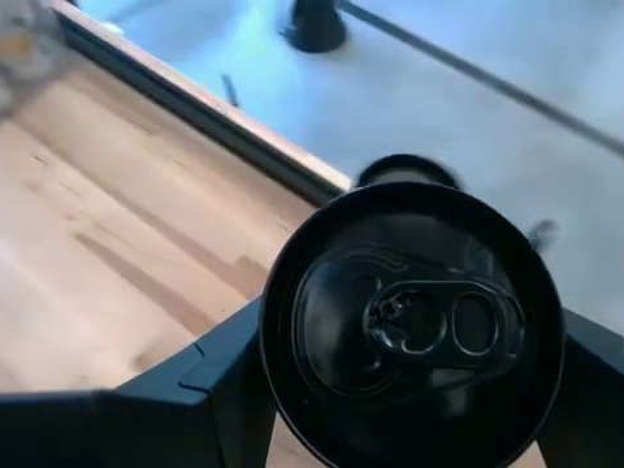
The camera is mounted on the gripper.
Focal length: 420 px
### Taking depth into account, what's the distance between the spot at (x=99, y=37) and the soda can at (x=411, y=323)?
482 mm

